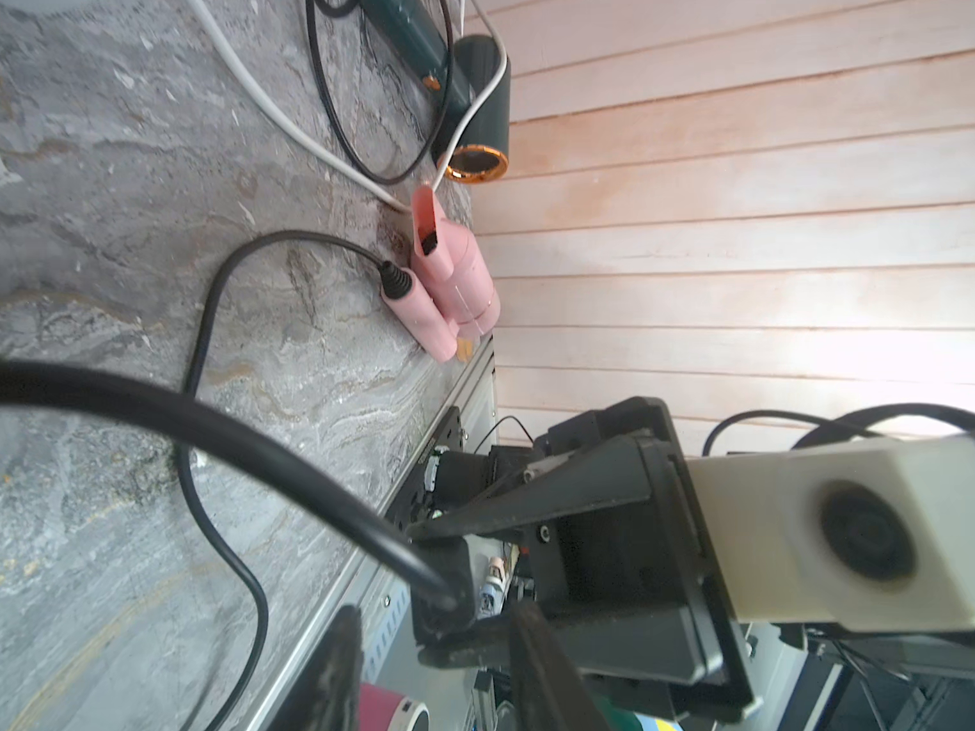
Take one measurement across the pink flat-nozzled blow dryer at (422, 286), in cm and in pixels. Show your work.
Actual size: about 9.8 cm
Edges: (393, 312), (476, 241)
Size in pixels = sqrt((476 - 393)^2 + (312 - 241)^2) = 109 px
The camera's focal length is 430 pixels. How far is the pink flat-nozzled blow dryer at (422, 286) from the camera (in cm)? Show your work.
Distance from the camera = focal length * actual size / size in pixels = 430 * 9.8 / 109 = 38.7 cm
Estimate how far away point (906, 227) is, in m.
0.501
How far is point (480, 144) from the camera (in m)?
0.408
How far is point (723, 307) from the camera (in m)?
0.600
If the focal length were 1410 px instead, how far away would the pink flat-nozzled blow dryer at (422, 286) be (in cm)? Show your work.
Distance from the camera = focal length * actual size / size in pixels = 1410 * 9.8 / 109 = 126.8 cm
